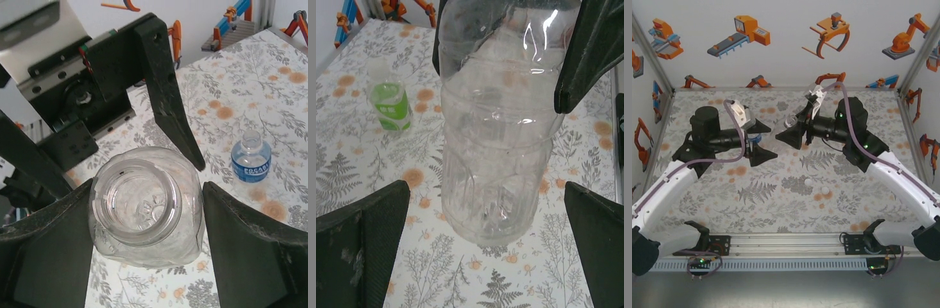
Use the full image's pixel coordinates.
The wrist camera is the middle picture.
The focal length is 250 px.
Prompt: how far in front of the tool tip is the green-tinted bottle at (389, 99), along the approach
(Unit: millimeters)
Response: Roughly 270 mm

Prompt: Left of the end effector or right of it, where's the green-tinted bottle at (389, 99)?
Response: Left

